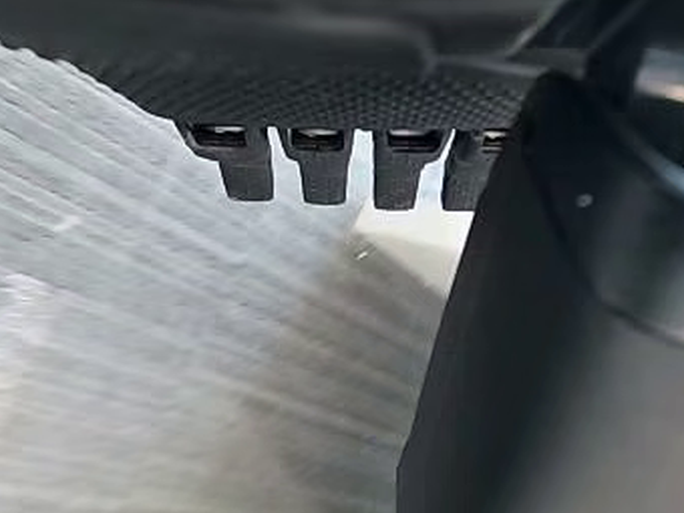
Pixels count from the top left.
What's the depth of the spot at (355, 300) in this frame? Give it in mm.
880 mm
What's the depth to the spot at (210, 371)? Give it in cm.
75.3 cm
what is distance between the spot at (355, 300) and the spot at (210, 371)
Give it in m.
0.238 m
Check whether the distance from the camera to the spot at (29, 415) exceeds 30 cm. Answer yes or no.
yes
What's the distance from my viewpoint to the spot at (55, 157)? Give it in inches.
23.7 in
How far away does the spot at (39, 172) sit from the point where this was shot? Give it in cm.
59.4 cm
